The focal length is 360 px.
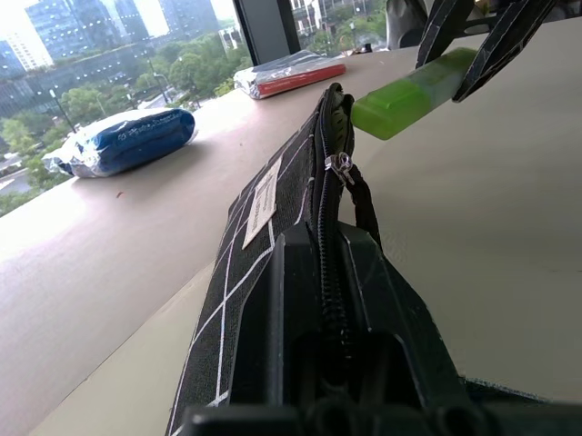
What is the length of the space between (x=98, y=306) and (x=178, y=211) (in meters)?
0.12

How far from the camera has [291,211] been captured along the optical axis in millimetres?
114

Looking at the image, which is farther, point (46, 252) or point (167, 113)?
point (167, 113)

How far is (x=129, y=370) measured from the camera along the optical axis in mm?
202

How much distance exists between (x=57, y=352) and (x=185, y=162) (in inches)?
11.69

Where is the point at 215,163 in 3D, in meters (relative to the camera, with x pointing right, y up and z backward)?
(-0.090, 0.074, -0.441)

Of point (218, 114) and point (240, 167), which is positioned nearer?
point (240, 167)

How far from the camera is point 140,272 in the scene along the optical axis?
11.21 inches

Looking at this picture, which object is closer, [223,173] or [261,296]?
[261,296]

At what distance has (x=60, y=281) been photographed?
31.4 cm

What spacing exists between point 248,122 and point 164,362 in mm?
420

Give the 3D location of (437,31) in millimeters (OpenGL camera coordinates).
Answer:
(89, 117, -215)

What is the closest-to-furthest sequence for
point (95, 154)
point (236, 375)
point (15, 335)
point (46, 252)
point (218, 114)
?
point (236, 375) < point (15, 335) < point (46, 252) < point (95, 154) < point (218, 114)

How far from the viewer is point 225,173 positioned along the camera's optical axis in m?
0.40

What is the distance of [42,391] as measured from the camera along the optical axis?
0.21 metres

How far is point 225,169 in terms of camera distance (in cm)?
41.2

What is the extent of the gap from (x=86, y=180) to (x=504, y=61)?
562 mm

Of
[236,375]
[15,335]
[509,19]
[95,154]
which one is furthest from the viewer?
[95,154]

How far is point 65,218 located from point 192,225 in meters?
0.22

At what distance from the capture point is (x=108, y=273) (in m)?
0.30

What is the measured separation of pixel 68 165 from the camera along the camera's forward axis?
0.54m

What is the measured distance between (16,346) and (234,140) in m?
0.34

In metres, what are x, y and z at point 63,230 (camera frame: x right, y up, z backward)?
(-0.258, -0.006, -0.412)
